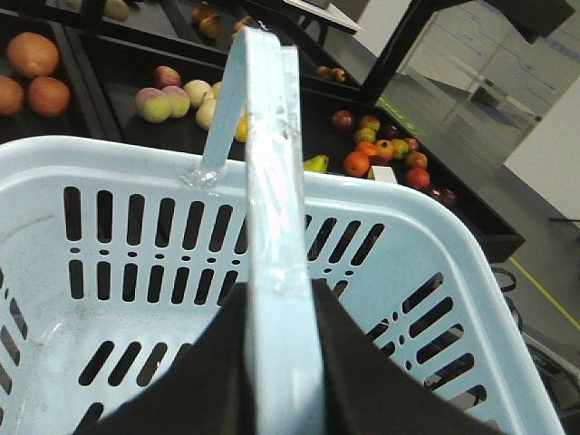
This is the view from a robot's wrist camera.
Prompt: The spot at (111, 165) is it farther from camera than the spot at (287, 318)? True or false?
Response: true

Prompt: If I'm looking through this camera, how far away is the spot at (169, 290), in centimeters?
Response: 31.8

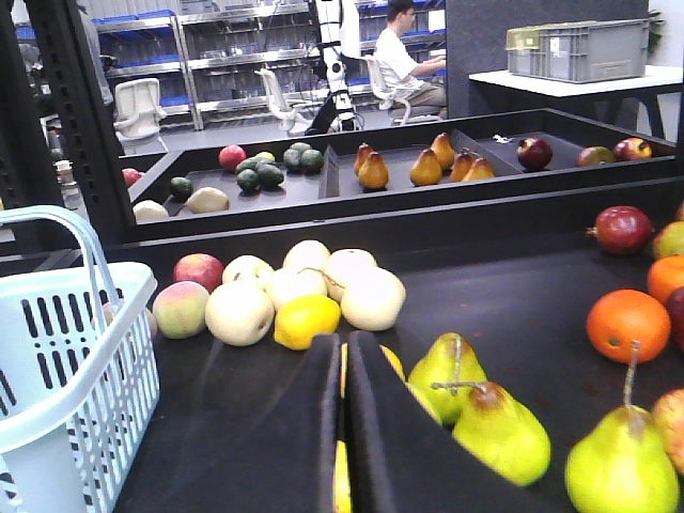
Prompt: The spot at (337, 200) is it farther from camera than the spot at (236, 398)? True or false?
Response: true

Prompt: If I'm looking through this camera, how far away is the spot at (612, 168), in centimeters?
Response: 100.7

